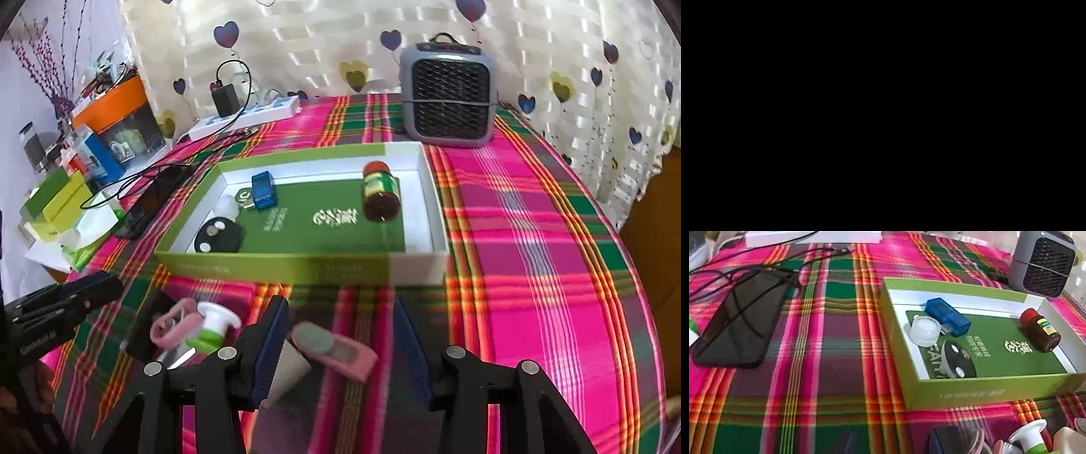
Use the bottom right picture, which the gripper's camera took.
I want to know how far the shallow green box @ (1006, 388) is from the camera. Roughly is fine.
Looks like 7 in.
Estimate the white round cap @ (926, 330)'s real width, not how big it looks in the image. Roughly is fine.
Around 1 in, I'd say.
Distance from camera: which is greater, the brown bottle @ (1041, 330) or the black phone @ (742, 324)?
The more distant is the brown bottle.
